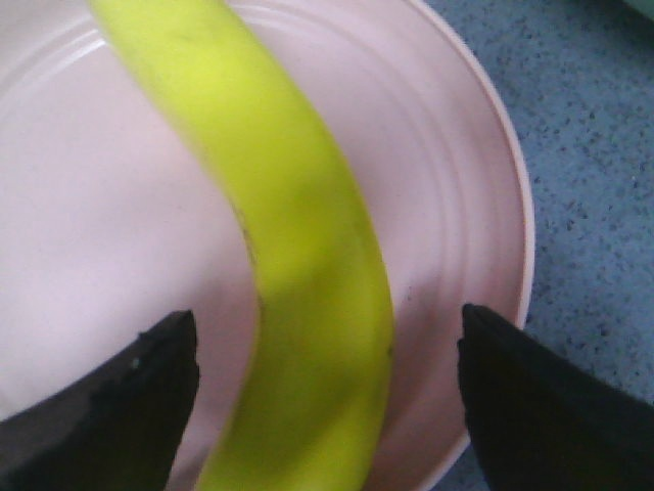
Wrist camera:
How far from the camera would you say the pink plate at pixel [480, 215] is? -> 160 millimeters
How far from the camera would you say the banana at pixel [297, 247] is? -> 143 millimeters
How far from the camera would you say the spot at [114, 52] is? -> 175 millimeters
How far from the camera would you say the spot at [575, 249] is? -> 172 millimeters
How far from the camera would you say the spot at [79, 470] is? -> 62 millimeters
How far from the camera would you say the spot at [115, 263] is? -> 159 millimeters
